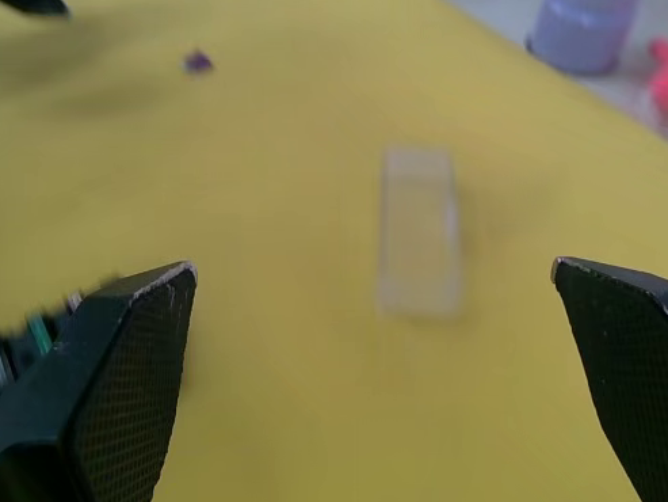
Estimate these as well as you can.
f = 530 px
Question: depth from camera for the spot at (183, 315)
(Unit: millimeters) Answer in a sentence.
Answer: The camera is 98mm from the spot at (183, 315).

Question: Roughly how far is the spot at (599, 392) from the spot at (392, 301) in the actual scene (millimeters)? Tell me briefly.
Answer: approx 159mm

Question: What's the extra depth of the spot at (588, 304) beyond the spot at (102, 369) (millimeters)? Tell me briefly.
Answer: Around 31mm, I think.

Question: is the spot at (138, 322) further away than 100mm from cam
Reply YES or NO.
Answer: NO.

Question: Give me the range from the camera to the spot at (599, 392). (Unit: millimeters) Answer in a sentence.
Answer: I'd say 89mm.

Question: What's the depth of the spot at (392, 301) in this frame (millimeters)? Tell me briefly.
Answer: Estimated at 247mm.

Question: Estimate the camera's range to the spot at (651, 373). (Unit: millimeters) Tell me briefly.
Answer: 74mm.

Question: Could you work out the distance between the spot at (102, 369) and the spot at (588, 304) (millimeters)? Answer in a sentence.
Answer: It comes to 77mm.

